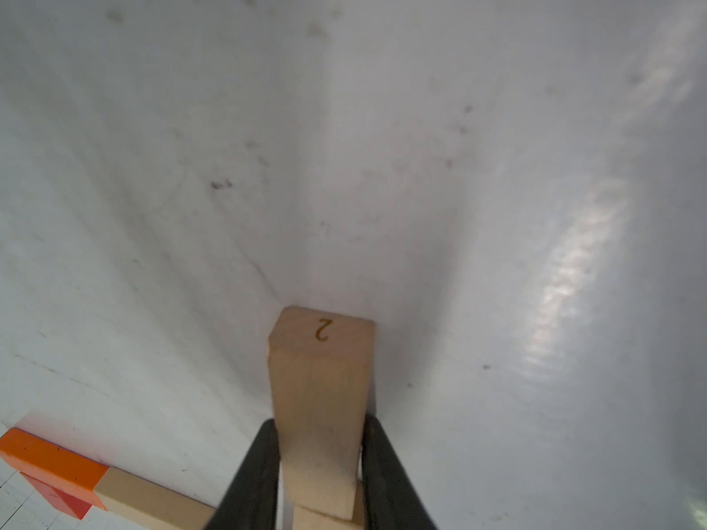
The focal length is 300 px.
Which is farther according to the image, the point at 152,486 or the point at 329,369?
the point at 152,486

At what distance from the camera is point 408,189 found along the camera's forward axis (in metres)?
0.057

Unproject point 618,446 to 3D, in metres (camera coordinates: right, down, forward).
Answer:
(0.064, 0.041, 0.080)

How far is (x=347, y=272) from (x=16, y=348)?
0.171 metres

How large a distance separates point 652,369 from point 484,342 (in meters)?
0.031

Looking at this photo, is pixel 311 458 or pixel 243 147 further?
pixel 311 458

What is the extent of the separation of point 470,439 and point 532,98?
8.2 cm

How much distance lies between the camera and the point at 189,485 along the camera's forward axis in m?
0.160

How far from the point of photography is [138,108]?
0.190 ft

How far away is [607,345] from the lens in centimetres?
6.6

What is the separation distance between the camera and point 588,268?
0.059 meters

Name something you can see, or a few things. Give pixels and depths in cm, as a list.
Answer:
- small natural block (322, 368): 6.6 cm

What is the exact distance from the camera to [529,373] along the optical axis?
7.4 centimetres

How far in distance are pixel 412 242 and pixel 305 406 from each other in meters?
0.046

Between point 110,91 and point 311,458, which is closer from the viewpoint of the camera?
point 110,91

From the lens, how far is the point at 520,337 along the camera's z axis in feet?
0.227

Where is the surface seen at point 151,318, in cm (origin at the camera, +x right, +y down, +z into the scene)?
(-6.7, 1.6, 9.2)

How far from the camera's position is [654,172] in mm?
50
